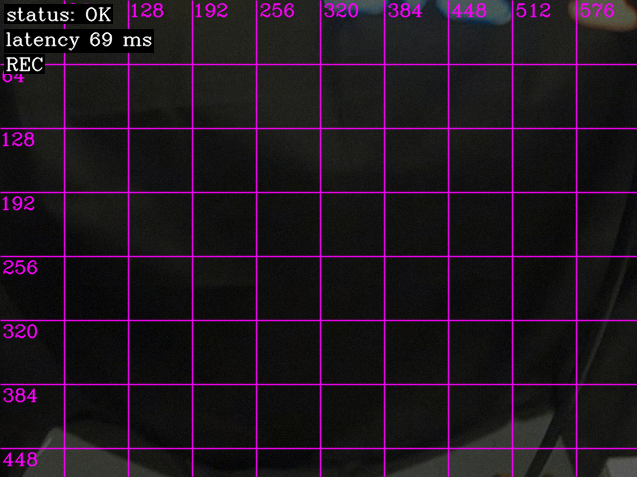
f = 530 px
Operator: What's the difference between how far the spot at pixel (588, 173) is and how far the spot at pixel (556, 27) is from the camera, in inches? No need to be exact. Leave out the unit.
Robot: 5
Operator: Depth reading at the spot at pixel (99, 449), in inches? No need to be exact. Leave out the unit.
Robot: 47
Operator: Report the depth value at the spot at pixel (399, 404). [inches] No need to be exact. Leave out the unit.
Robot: 45
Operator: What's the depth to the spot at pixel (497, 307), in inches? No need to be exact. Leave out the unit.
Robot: 43
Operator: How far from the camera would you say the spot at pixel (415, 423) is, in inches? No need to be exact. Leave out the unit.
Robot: 46
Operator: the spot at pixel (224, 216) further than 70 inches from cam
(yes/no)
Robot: no
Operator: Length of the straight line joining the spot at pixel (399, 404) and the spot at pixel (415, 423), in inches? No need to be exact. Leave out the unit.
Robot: 3
